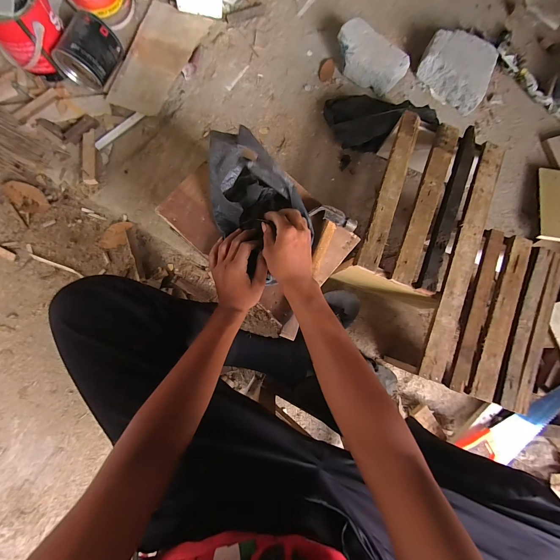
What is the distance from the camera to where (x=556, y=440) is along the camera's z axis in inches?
28.04

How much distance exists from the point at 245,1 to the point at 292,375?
3.458ft

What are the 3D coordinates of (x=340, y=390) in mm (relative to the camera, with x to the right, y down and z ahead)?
(77, 140, 345)

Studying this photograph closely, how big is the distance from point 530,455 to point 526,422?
0.111m

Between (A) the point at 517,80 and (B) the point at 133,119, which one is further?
(A) the point at 517,80

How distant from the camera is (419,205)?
0.583 m

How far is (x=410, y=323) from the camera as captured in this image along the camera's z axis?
747 millimetres

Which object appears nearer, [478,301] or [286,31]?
[478,301]

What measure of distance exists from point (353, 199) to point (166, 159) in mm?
518

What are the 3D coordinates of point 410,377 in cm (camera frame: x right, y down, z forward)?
(35.0, 26.1, 72.7)

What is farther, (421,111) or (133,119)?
(133,119)

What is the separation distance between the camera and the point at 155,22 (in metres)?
0.753

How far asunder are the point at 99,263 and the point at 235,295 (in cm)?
47.6

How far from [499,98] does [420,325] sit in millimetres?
762

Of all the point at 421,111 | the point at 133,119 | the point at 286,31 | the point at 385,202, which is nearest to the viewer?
the point at 385,202

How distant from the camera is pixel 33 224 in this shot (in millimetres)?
700

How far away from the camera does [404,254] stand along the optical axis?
1.882 ft

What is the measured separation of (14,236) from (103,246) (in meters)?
0.219

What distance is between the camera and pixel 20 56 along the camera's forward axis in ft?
2.105

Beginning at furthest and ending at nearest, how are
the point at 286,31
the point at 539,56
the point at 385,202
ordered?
1. the point at 539,56
2. the point at 286,31
3. the point at 385,202

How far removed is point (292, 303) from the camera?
40.2cm

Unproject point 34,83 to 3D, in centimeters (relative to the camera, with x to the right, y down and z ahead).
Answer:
(-62.8, -50.2, 69.5)

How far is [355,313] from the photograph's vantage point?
690mm
